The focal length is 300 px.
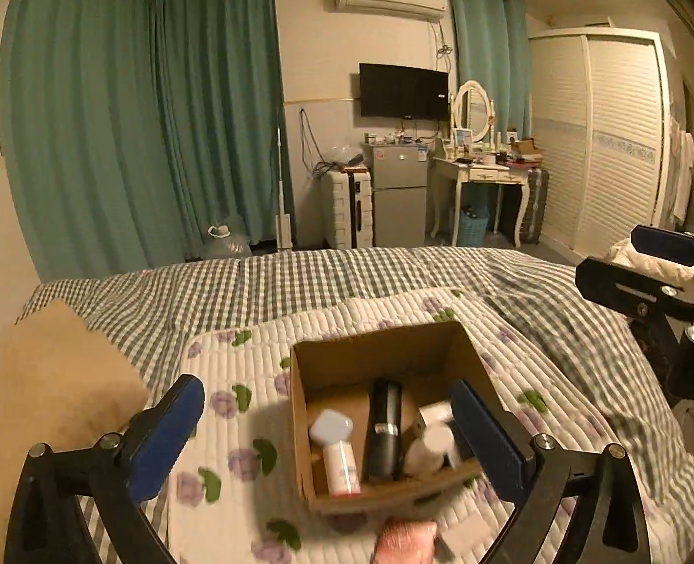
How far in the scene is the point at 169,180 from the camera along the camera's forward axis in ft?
6.203

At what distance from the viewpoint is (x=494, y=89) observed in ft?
6.571

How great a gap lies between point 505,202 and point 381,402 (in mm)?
2597

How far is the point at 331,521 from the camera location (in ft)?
0.858

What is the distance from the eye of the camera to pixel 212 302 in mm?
551

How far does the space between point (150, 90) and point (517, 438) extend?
2.429 meters

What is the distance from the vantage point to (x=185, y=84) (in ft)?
5.429

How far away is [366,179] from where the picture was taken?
1.872 meters

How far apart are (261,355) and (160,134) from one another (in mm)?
2141

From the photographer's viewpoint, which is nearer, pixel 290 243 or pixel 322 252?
pixel 322 252

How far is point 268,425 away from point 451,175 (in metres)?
2.111

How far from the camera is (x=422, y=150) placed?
190.8 centimetres

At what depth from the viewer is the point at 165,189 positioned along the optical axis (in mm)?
1811

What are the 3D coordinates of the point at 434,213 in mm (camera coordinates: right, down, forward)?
(745, -581, 2425)

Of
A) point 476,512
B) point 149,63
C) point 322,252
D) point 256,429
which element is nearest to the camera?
point 476,512

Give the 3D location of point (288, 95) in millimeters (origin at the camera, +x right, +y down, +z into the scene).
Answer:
(-403, -1379, 1880)

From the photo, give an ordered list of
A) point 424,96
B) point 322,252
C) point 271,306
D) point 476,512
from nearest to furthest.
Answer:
point 476,512 < point 271,306 < point 322,252 < point 424,96

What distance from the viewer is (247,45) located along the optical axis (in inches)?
63.75

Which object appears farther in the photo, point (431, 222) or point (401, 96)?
point (431, 222)

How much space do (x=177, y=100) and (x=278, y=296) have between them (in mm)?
2113

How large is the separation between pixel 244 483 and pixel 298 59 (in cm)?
239.7

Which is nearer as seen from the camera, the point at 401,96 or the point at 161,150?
the point at 161,150

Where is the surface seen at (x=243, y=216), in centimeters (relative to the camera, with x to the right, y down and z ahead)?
(-81.9, -52.9, 225.2)
